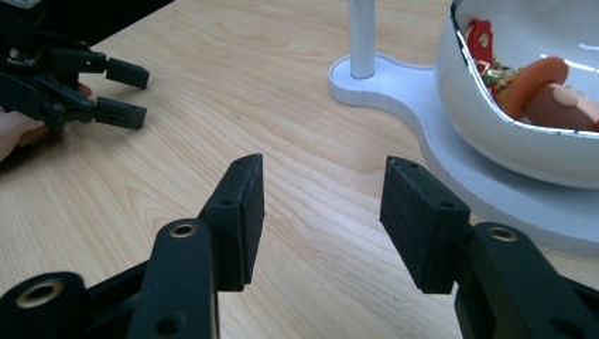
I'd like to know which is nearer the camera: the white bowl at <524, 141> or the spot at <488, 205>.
The white bowl at <524, 141>.
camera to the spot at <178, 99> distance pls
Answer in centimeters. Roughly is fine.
Approximately 32 cm.
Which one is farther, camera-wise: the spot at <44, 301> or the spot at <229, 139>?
The spot at <229, 139>.
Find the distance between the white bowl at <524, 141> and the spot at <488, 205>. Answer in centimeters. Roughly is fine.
Approximately 5 cm.
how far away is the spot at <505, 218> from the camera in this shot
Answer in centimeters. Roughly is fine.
Approximately 16 cm.
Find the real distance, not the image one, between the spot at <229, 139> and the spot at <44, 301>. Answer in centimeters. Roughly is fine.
Approximately 21 cm.
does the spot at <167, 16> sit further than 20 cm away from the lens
Yes.
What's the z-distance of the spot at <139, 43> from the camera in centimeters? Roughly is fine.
Approximately 42 cm.
